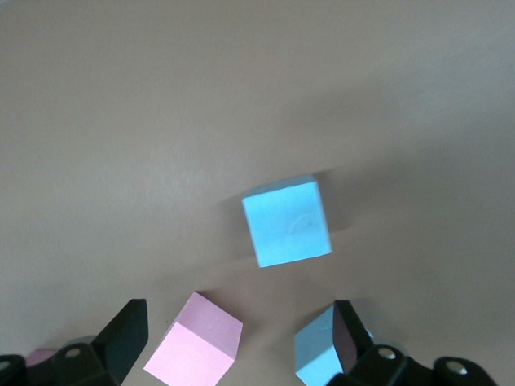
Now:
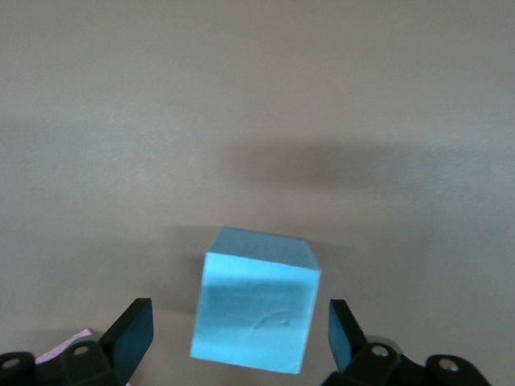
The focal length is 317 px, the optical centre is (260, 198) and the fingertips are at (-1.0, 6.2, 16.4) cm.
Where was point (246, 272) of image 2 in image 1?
[271, 201]
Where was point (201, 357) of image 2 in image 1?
[267, 265]
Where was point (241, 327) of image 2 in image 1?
[283, 237]
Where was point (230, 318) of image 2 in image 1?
[273, 234]
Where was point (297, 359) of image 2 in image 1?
[326, 243]
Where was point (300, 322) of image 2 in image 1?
[317, 218]
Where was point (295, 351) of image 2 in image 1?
[322, 238]
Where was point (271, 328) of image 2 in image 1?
[301, 230]
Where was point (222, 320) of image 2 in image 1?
[269, 237]
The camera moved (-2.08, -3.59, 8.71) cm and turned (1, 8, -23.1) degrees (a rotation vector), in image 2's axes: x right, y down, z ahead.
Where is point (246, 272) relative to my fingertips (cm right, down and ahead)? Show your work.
Same point in image 1: (271, 201)
Lens distortion: small
With the camera's turn undone = (271, 201) rotated by (-1, -8, 23.1) degrees = (225, 202)
Parallax in y = 202 − 272 = -70 px
Pixels from centre = 202 − 198 = 4 px
Depth = (focal length × move down − pixels from centre × move ahead) / parallax = (317 × (-3.59) − 4 × 8.71) / (-70) = (-1138.03 − 34.84) / (-70) = -1172.87 / (-70) = 16.8 cm
Right of the camera = (x − centre x) × depth / focal length = (246 − 260) × 16.8 / 317 = -0.7 cm
Down from the camera = (y − centre y) × depth / focal length = (272 − 198) × 16.8 / 317 = 3.9 cm
From the fingertips = (right, down, depth) − fingertips = (-0.7, 3.9, 16.8) − (-1.0, 6.2, 16.4) = (0.3, -2.3, 0.4) cm
Would the fingertips close on that exact spot? no
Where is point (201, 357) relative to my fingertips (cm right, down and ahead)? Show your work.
Same point in image 1: (267, 265)
Lens distortion: small
With the camera's turn undone = (267, 265) rotated by (-1, -8, 23.1) degrees = (195, 260)
Parallax in y = 260 − 357 = -97 px
Pixels from centre = 260 − 198 = 62 px
Depth = (focal length × move down − pixels from centre × move ahead) / parallax = (317 × (-3.59) − 62 × 8.71) / (-97) = (-1138.03 − 540.02) / (-97) = -1678.05 / (-97) = 17.3 cm
Right of the camera = (x − centre x) × depth / focal length = (201 − 260) × 17.3 / 317 = -3.2 cm
Down from the camera = (y − centre y) × depth / focal length = (357 − 198) × 17.3 / 317 = 8.7 cm
From the fingertips = (right, down, depth) − fingertips = (-3.2, 8.7, 17.3) − (-1.0, 6.2, 16.4) = (-2.2, 2.5, 0.9) cm
Would the fingertips close on that exact spot? no
